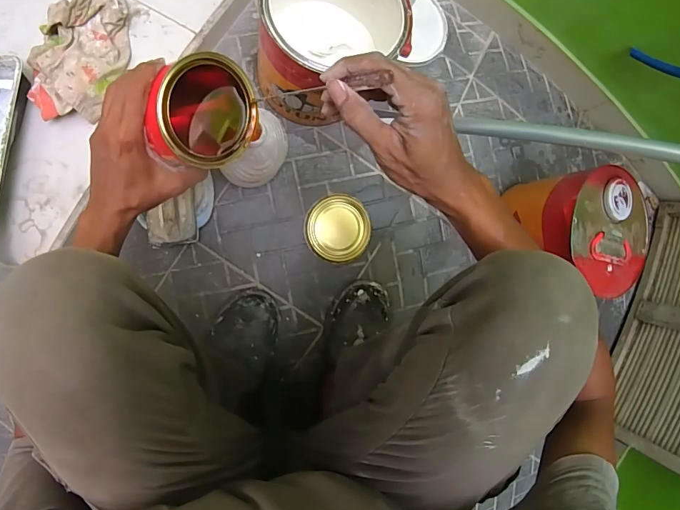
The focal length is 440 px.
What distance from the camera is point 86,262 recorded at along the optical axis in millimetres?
217

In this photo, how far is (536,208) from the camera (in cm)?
64.7

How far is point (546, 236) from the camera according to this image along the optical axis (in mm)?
569

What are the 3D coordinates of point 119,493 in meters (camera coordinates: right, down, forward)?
(-0.140, 0.175, 0.249)

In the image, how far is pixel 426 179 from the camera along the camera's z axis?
12.85 inches

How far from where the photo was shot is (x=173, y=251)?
629 millimetres

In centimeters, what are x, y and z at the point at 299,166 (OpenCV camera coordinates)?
(-6.1, -13.5, 66.4)

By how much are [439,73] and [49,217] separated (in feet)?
2.21

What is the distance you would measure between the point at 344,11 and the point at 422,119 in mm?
376

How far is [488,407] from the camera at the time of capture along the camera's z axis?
24.7 centimetres

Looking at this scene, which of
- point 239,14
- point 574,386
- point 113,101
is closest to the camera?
point 574,386

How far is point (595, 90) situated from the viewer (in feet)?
2.40

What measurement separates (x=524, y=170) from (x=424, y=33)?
301 mm

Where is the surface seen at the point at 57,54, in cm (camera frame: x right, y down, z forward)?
(-38.3, -28.0, 47.3)

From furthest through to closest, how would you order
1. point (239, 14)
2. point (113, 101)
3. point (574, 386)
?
1. point (239, 14)
2. point (113, 101)
3. point (574, 386)

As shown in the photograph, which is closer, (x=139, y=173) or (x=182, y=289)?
(x=139, y=173)

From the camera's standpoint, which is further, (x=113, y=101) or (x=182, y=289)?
(x=182, y=289)

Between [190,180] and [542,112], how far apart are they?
682mm

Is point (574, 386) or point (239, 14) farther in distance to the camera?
point (239, 14)

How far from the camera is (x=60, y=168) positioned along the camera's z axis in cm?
52.6

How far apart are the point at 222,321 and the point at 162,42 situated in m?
0.41

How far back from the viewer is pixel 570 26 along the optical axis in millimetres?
615

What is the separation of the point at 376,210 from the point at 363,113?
1.316 feet
